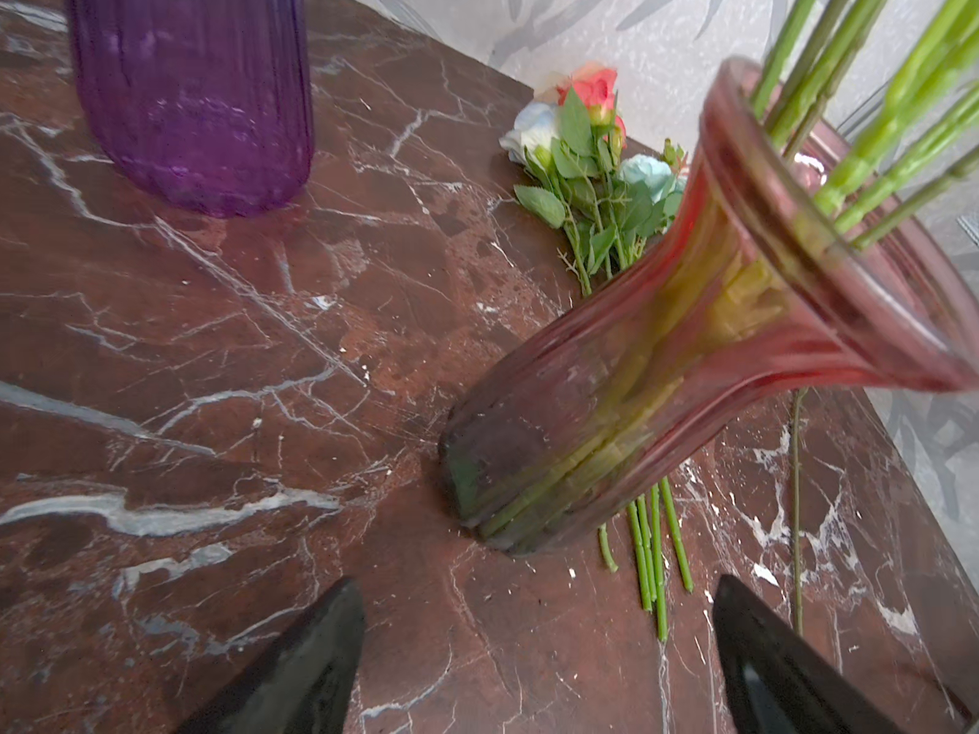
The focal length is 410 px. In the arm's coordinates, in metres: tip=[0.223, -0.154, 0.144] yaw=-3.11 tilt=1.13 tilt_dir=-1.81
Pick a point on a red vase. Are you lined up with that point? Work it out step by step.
Red vase: at (750, 311)
Spot straight below the gripper: (386, 635)
Offset right in the image ~ 0.030 m
Offset up in the image ~ 0.054 m
Image right, in the arm's axes = (cos(yaw), sin(yaw)) = (cos(-3.11), sin(-3.11)) = (-1.000, -0.032)
Image up, in the arm's axes = (-sin(yaw), cos(yaw)) = (0.032, -1.000)
Move = offset right * image right + offset up * image up = 0.030 * (-1.000, -0.032) + 0.054 * (0.032, -1.000) = (-0.028, -0.055) m
Target = tip + move = (0.223, -0.154) + (-0.028, -0.055) = (0.195, -0.209) m
Distance to move = sqrt((-0.028)**2 + (-0.055)**2) = 0.062 m
Lined up (within 0.02 m)? 0.062 >= 0.02, so no
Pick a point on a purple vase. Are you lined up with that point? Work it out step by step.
Purple vase: at (194, 76)
Spot straight below the gripper: (386, 635)
Offset right in the image ~ -0.144 m
Offset up in the image ~ 0.199 m
Image right, in the arm's axes = (cos(yaw), sin(yaw)) = (cos(-3.11), sin(-3.11)) = (-1.000, -0.032)
Image up, in the arm's axes = (-sin(yaw), cos(yaw)) = (0.032, -1.000)
Move = offset right * image right + offset up * image up = -0.144 * (-1.000, -0.032) + 0.199 * (0.032, -1.000) = (0.150, -0.194) m
Target = tip + move = (0.223, -0.154) + (0.150, -0.194) = (0.373, -0.348) m
Distance to move = sqrt(0.150**2 + (-0.194)**2) = 0.245 m
Lined up (within 0.02 m)? 0.245 >= 0.02, so no
